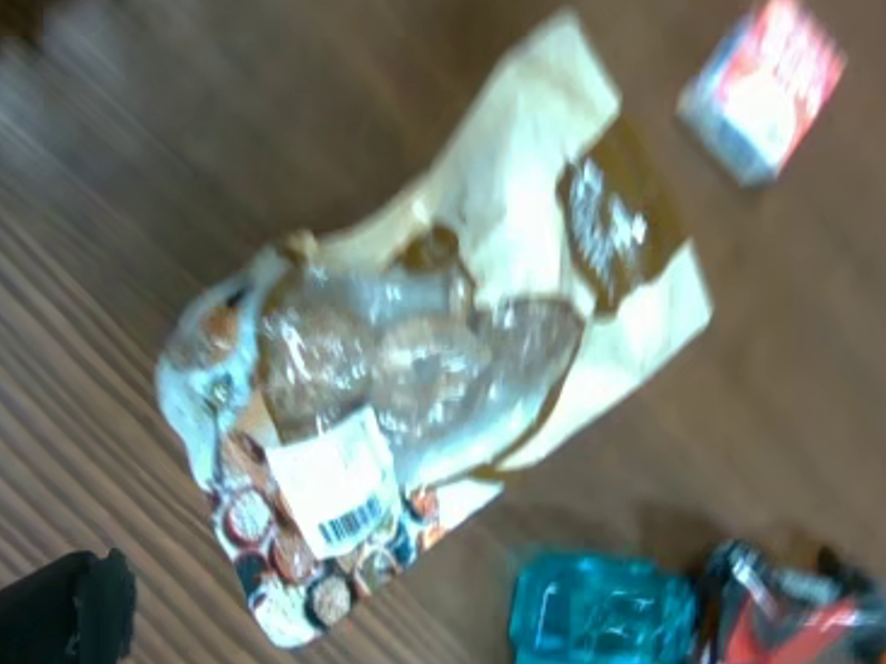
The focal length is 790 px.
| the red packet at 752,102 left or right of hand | Right |
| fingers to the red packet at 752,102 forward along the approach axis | 0.29 m |
